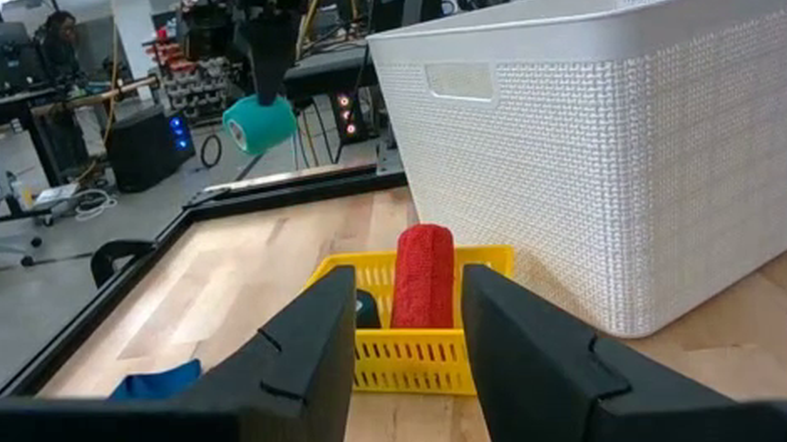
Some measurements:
<question>The teal bandage roll never gets reached by a sideways scan starting at the image centre if the scan goes which way, left or right?</question>
<answer>Right</answer>
<question>Does the left side of the frame lie nearer to the teal bandage roll than the right side does?</question>
<answer>Yes</answer>
